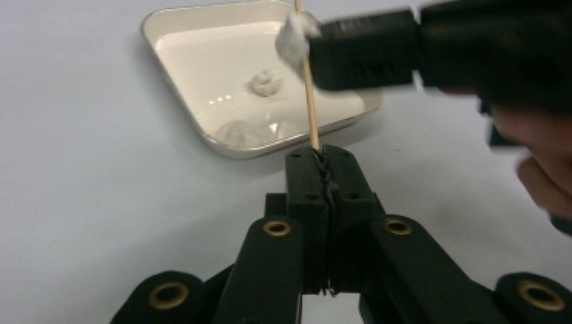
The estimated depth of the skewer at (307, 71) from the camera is 13 centimeters.
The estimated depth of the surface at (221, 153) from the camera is 20 centimeters.
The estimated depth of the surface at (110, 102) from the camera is 22 centimeters.
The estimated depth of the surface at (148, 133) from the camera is 21 centimeters.
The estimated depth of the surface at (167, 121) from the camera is 22 centimeters.
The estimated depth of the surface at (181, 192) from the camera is 19 centimeters.
